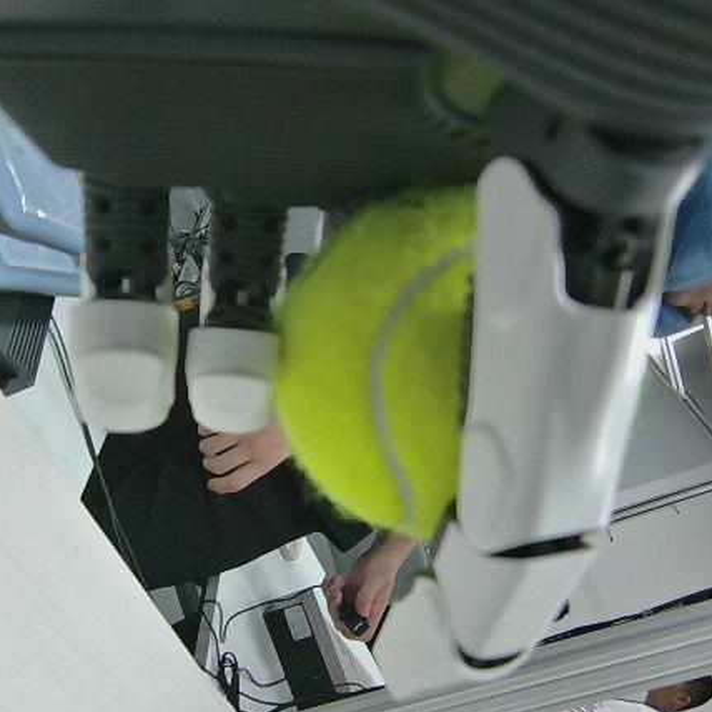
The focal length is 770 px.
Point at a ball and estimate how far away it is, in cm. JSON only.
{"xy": [376, 311], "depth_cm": 11.1}
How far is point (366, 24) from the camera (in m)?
0.075
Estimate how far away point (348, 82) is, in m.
0.081
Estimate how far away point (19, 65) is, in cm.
8.0
